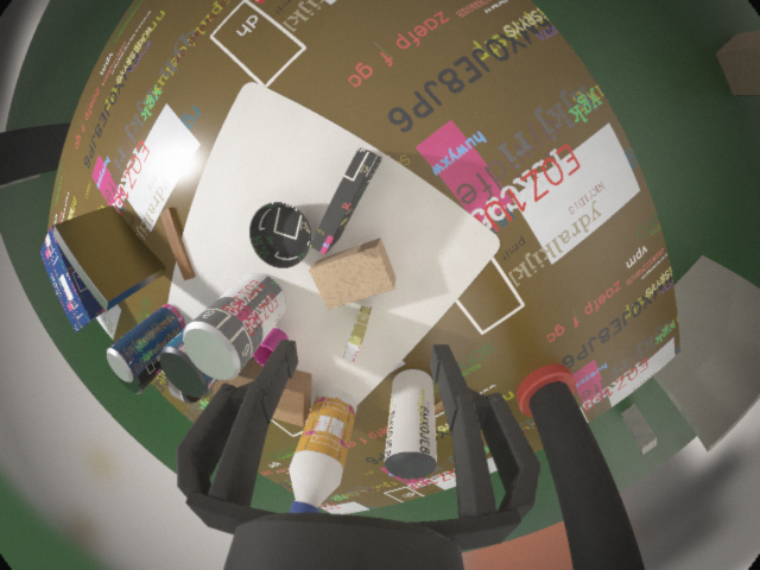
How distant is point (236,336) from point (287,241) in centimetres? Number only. 11.7
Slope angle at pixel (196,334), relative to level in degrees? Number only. 2
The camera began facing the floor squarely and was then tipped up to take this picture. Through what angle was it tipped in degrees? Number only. 24
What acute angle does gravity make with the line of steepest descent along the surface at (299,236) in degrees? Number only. 90
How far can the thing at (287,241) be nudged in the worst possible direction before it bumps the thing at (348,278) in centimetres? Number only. 1.1
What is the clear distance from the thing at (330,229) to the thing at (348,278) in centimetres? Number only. 1.3
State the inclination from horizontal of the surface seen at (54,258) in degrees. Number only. 0
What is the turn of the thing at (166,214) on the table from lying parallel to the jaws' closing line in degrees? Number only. 75
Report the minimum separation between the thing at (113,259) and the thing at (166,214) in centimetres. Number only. 3.5
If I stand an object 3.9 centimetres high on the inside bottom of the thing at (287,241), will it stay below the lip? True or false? false
